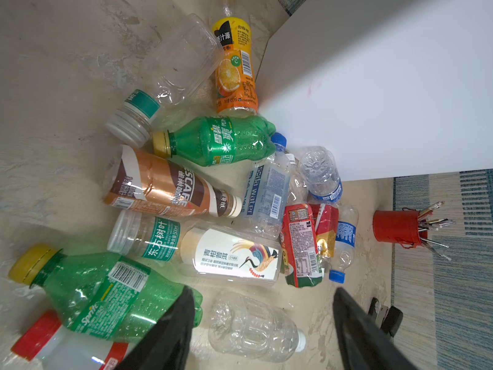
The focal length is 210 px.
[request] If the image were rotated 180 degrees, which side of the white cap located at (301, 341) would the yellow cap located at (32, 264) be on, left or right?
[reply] Right
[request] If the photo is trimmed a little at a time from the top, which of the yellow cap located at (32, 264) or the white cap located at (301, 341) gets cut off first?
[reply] The yellow cap
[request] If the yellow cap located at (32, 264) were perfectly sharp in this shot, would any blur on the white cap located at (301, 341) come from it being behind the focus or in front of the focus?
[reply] Behind the focus
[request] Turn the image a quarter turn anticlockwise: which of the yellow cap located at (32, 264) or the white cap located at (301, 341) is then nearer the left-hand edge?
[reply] The yellow cap
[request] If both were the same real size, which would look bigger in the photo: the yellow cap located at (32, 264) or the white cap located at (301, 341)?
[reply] The yellow cap
